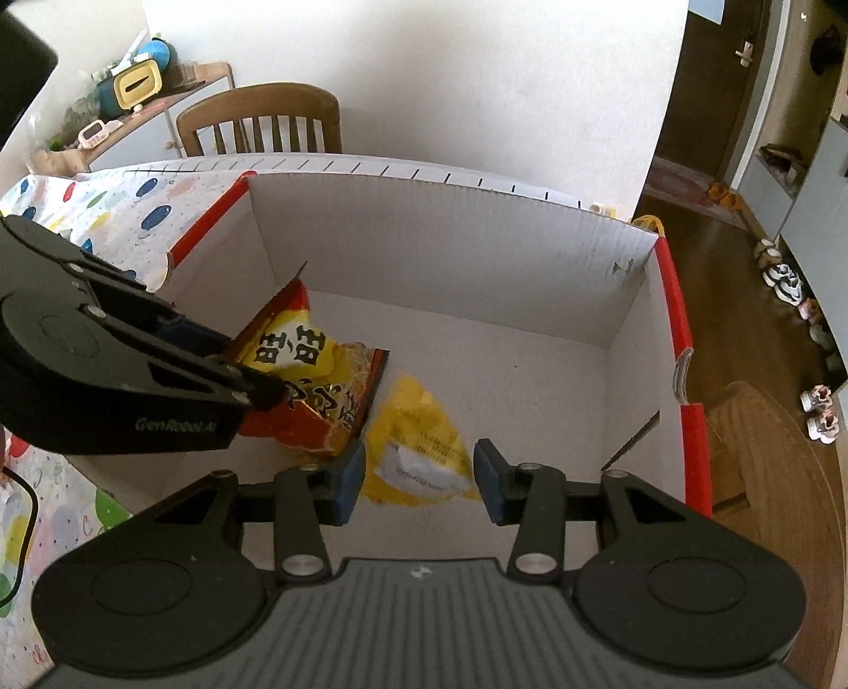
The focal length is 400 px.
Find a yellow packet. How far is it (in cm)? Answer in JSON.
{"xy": [419, 462], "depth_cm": 13.2}
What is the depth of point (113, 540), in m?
0.05
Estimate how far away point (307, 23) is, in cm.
77.3
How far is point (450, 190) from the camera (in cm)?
21.6
